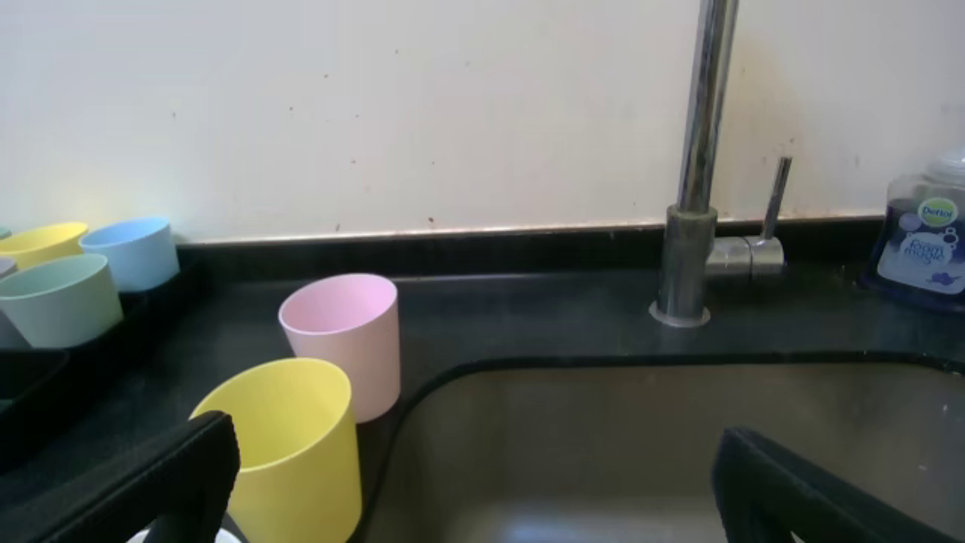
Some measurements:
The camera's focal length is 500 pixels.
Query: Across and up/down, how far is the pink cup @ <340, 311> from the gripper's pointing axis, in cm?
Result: The alignment correction needed for the pink cup @ <340, 311> in gripper coordinates is 10.1 cm left and 10.9 cm down.
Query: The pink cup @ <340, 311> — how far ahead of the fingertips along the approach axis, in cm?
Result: 21.3 cm forward.
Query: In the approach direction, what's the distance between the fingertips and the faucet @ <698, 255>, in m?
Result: I'd say 0.258 m.
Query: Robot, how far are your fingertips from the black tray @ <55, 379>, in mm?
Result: About 380 mm straight-line.
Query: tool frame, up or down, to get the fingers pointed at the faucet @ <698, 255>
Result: To aim directly at the faucet @ <698, 255>, the end effector must shift, in its own frame, down.
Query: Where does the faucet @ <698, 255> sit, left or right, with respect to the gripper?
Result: I'd say right.
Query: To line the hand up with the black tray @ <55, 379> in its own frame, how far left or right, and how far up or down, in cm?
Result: It's 29.7 cm left and 14.9 cm down in the gripper's frame.
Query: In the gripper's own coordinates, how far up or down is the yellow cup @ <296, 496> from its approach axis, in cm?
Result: Move the gripper 10.5 cm down.
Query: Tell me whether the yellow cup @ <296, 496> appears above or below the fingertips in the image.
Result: In the image, the yellow cup @ <296, 496> is below the fingertips.
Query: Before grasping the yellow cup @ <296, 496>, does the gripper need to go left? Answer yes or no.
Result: yes
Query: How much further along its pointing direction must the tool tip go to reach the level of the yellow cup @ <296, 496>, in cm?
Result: Looks like 6.3 cm.
